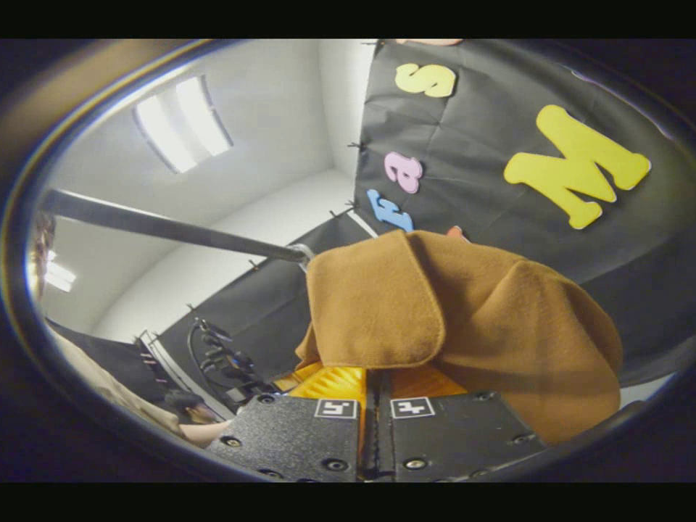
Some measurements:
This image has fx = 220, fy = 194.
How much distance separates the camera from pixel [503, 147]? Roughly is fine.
364 mm, roughly.
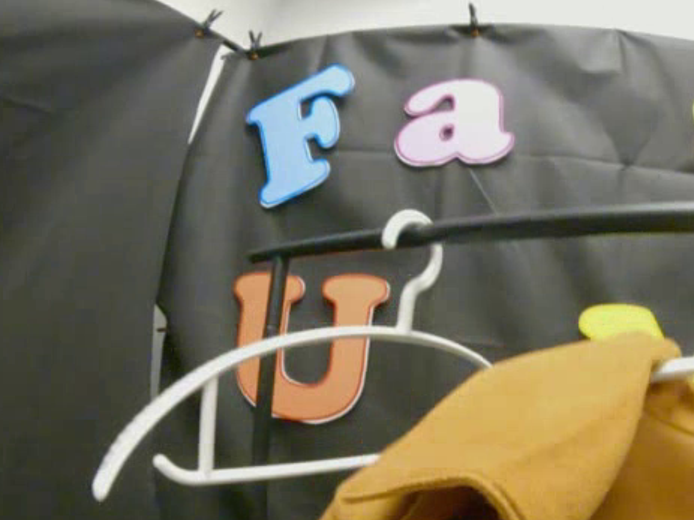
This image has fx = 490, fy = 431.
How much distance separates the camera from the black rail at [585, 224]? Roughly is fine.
223 mm, roughly.
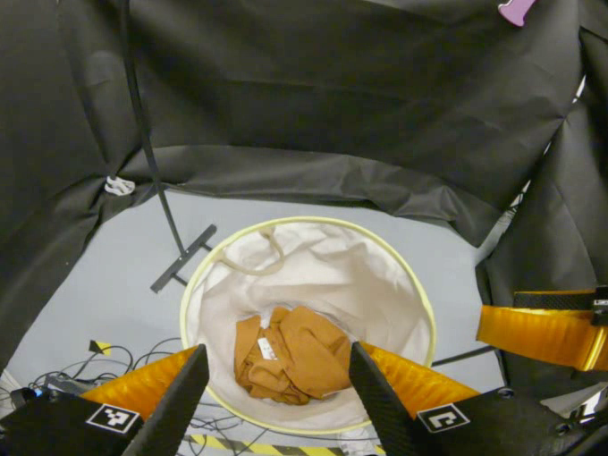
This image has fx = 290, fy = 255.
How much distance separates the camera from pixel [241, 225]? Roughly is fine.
1130 mm, roughly.
